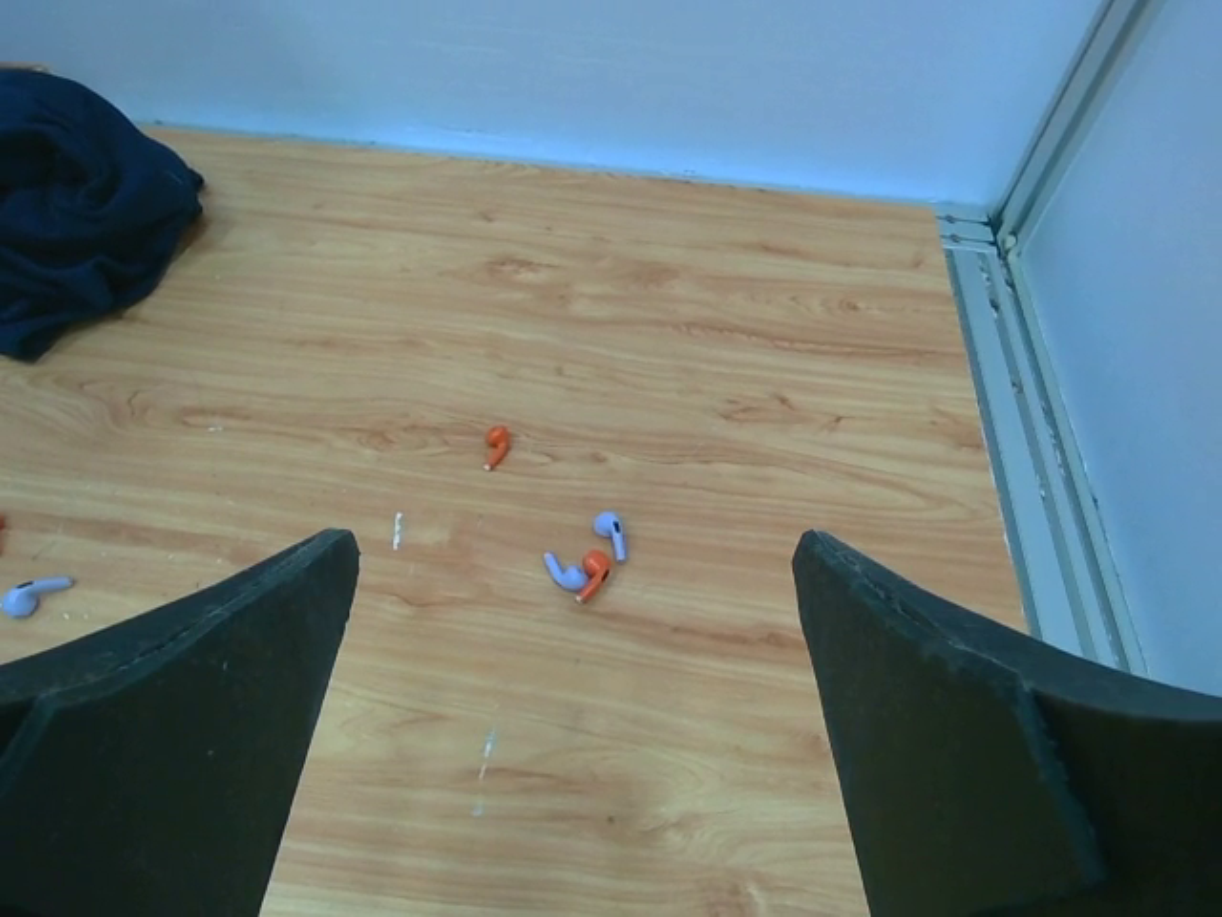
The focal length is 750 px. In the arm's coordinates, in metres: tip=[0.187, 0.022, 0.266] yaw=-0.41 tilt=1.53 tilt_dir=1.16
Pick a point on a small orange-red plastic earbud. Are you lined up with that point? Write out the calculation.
Small orange-red plastic earbud: pixel (596, 564)
Where the gripper would land, going straight down: (573, 831)
Gap right in the picture ~ 0.010 m
Gap up in the picture ~ 0.140 m
Picture right, in the arm's axes = (cos(yaw), sin(yaw)) = (cos(-0.41), sin(-0.41)) = (0.917, -0.399)
Picture up, in the arm's axes = (-sin(yaw), cos(yaw)) = (0.399, 0.917)
Move = gap right * picture right + gap up * picture up = 0.010 * (0.917, -0.399) + 0.140 * (0.399, 0.917) = (0.065, 0.124) m
Target = tip + move = (0.187, 0.022) + (0.065, 0.124) = (0.252, 0.146) m
Length of the move = sqrt(0.065**2 + 0.124**2) = 0.140 m
Lined up (within 0.02 m)? 0.140 >= 0.02, so no
